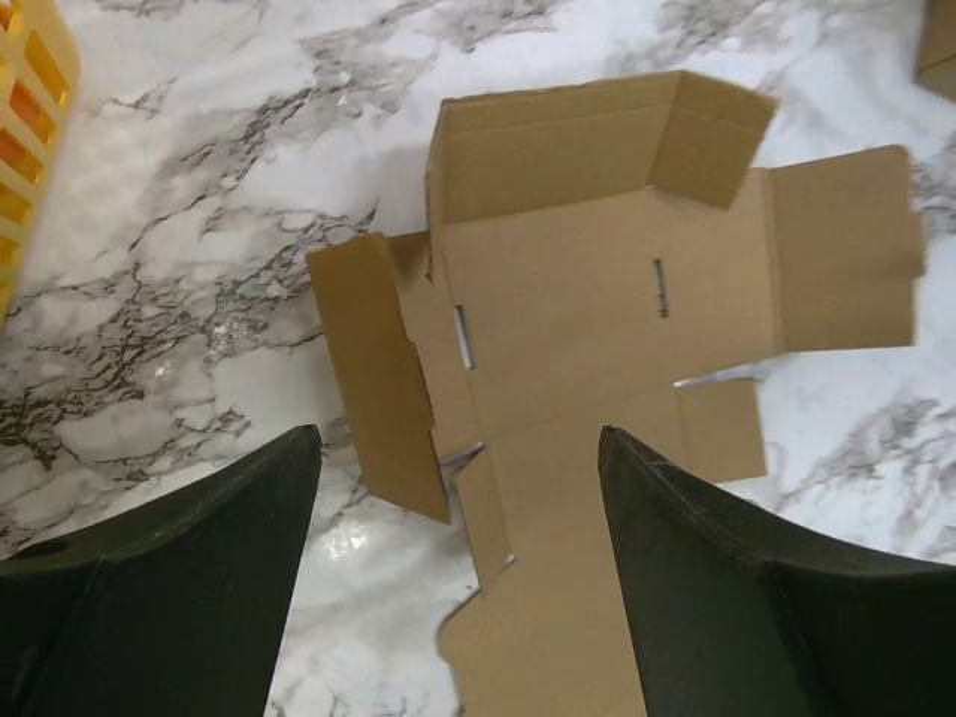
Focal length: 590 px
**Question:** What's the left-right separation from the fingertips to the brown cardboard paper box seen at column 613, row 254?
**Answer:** Right by 0.071 m.

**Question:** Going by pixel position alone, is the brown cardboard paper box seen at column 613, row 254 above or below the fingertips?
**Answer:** Above.

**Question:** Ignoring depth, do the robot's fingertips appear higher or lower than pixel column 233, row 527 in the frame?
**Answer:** Higher.

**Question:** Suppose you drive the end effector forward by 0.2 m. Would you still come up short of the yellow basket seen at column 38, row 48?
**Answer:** No.

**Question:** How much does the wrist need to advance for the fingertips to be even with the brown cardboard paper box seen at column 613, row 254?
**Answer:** 0.145 m.

